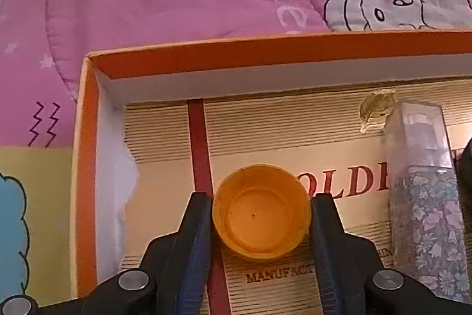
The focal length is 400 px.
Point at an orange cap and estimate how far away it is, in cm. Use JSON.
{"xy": [263, 208], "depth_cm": 12.4}
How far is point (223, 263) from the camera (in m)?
0.120
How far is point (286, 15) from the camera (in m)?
0.192
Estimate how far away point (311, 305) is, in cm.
11.4
